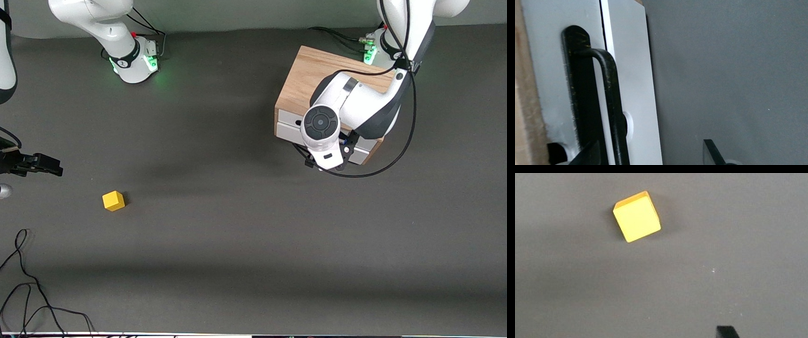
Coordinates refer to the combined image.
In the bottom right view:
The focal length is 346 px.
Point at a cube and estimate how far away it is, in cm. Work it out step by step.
Location: (637, 218)
Edge pixels: (617, 225), (655, 209)
Size in pixels = √((655 − 617)² + (225 − 209)²) = 41 px
Physical size ≈ 5.6 cm
Distance from the camera = focal length × physical size / size in pixels = 346 × 5.6 / 41 = 47.3 cm
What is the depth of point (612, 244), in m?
0.52
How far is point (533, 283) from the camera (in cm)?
54.2
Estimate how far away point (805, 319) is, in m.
0.55
